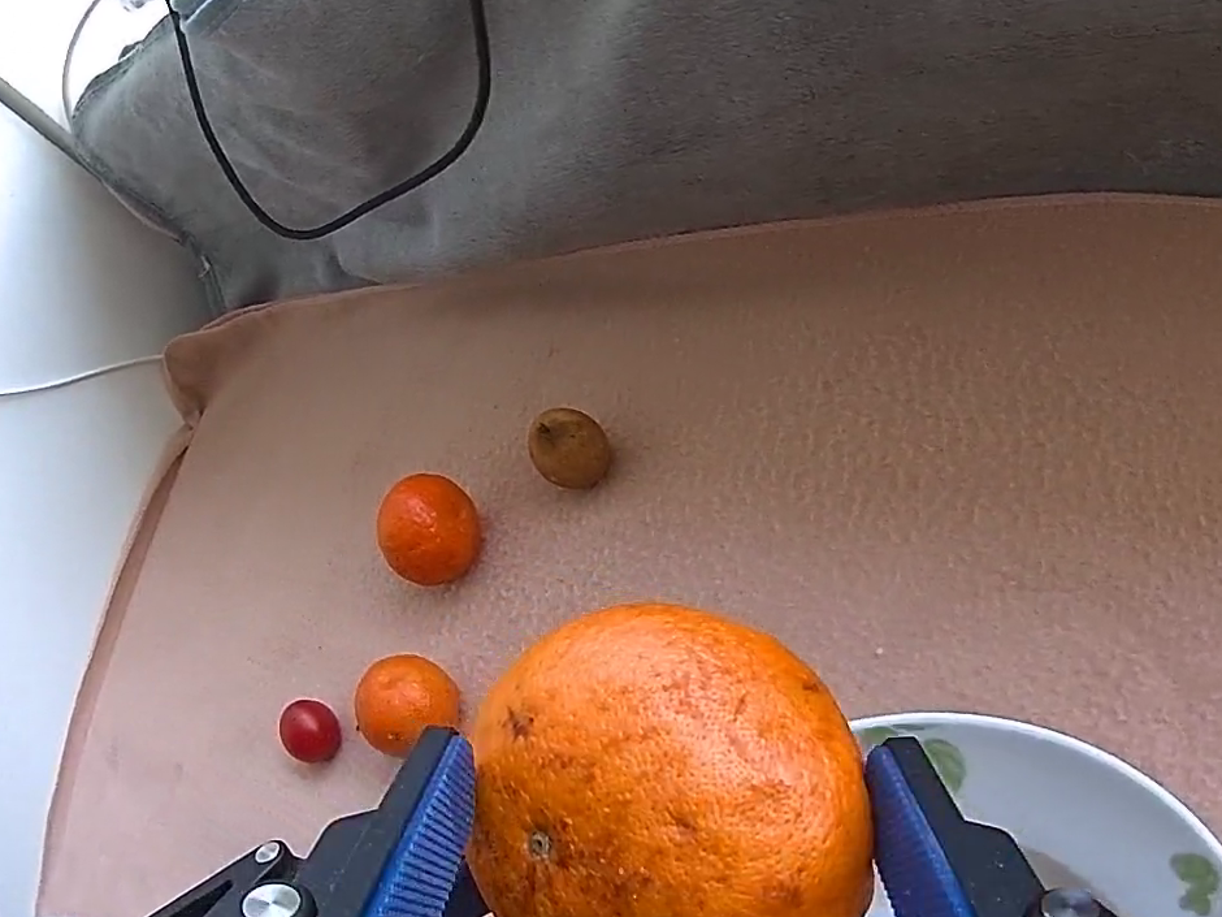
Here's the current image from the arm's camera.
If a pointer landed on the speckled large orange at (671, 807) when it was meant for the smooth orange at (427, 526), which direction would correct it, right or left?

left

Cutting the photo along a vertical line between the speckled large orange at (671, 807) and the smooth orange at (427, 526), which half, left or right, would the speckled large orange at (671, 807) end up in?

right

